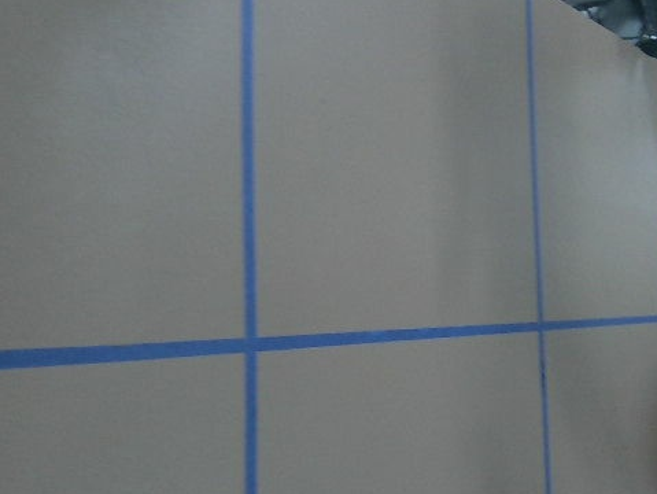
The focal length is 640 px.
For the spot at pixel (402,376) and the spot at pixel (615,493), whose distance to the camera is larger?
The spot at pixel (615,493), I'd say.
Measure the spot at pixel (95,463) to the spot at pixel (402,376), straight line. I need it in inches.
Approximately 10.6 inches.
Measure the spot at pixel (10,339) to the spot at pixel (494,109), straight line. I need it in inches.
20.9 inches
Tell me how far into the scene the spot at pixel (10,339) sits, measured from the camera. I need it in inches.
Roughly 12.7 inches from the viewpoint.
